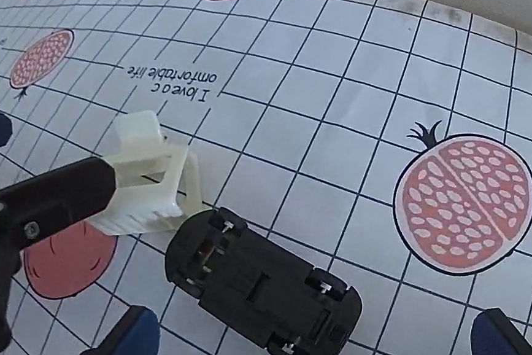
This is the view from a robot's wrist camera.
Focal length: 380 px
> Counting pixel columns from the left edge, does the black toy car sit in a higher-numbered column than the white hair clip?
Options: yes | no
yes
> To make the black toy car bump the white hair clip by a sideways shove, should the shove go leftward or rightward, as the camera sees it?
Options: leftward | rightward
leftward
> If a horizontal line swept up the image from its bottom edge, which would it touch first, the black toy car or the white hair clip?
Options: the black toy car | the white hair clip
the black toy car
